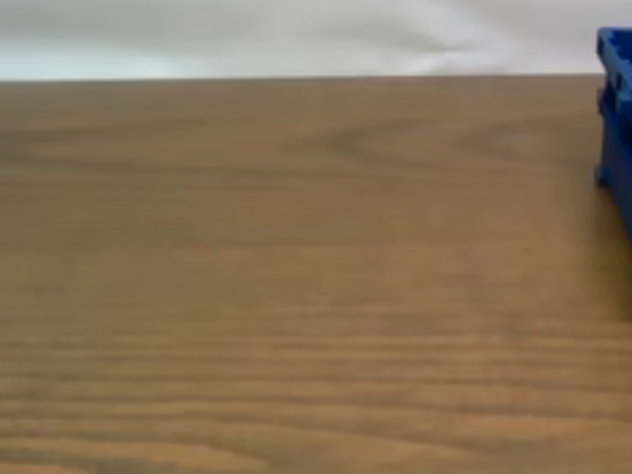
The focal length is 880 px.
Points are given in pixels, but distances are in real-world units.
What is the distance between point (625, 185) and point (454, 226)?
91 mm

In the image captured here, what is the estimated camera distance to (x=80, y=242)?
46.5cm

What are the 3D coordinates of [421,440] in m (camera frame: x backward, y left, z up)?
(-0.329, -0.040, -0.076)

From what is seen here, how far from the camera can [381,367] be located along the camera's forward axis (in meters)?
0.37

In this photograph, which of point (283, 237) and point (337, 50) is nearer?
point (283, 237)

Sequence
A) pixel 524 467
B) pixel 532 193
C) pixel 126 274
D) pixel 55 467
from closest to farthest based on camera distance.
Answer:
pixel 524 467, pixel 55 467, pixel 126 274, pixel 532 193

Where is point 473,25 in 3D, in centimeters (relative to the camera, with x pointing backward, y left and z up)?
(-57.4, -10.5, 14.1)

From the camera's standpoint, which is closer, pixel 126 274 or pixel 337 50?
pixel 126 274

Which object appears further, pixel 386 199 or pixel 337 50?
pixel 337 50

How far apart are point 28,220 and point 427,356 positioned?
230mm

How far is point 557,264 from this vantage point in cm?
41.2

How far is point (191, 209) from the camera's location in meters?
0.48

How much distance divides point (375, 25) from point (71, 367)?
307mm

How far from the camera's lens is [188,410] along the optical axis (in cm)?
35.7

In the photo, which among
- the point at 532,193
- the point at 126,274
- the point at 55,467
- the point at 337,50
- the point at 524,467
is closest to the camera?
the point at 524,467

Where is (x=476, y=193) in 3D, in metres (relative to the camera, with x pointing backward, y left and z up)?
(-0.472, -0.087, 0.024)

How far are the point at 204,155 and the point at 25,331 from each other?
0.16 meters

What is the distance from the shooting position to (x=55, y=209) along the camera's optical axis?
1.617ft

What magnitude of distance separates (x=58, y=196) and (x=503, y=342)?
10.28 inches

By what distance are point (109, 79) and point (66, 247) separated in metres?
0.20

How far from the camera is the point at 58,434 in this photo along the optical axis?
355mm

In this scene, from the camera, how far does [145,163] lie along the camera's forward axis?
0.53m

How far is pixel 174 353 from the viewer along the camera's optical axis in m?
0.39
